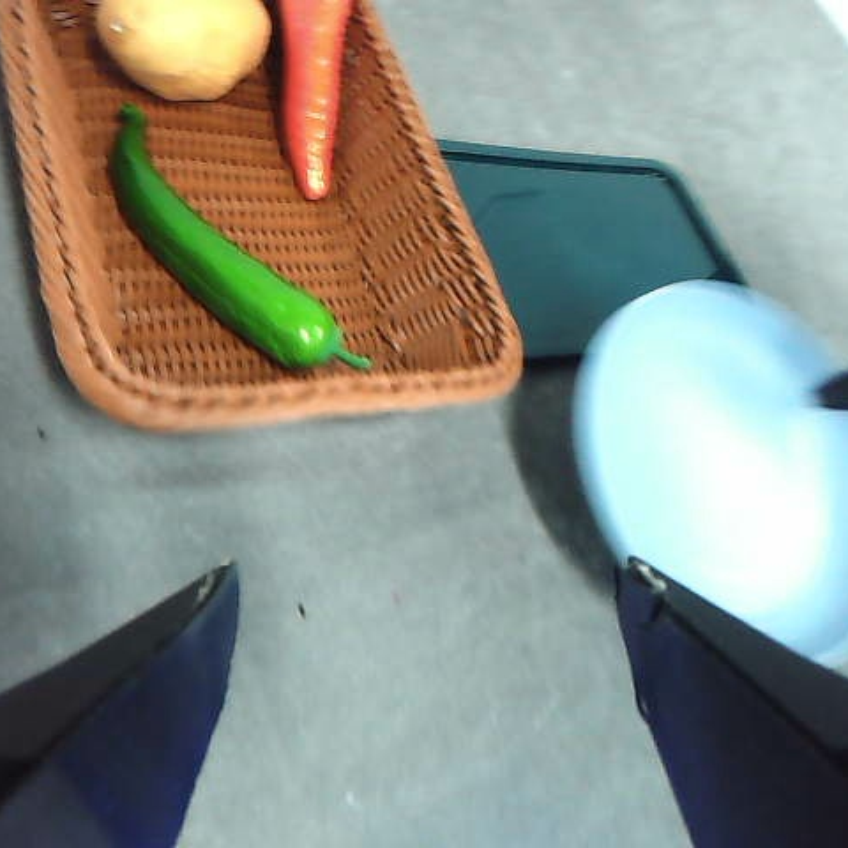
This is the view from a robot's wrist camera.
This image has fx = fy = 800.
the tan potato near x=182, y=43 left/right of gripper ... left
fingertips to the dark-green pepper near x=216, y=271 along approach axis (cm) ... 22.7
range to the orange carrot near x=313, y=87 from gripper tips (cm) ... 35.0
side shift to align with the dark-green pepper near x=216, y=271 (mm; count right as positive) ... -91
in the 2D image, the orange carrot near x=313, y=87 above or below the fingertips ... above
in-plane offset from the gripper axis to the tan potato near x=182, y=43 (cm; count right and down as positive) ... (-11.4, -10.6)
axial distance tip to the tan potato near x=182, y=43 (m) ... 0.293
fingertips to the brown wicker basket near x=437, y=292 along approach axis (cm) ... 27.1
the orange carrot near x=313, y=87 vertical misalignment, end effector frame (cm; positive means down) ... -9.0
